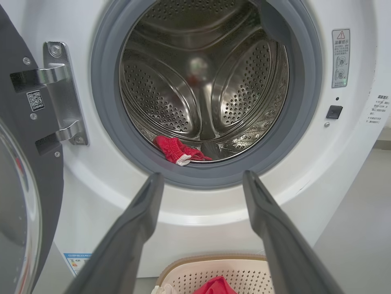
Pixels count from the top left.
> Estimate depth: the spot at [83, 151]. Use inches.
about 12.9 in
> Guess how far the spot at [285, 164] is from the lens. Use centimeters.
about 37.0 cm
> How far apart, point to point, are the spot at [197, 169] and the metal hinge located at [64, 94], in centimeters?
about 24.4 cm
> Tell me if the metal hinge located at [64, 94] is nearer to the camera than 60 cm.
yes
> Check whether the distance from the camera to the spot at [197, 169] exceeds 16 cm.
yes
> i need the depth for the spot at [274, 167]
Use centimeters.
about 37.6 cm
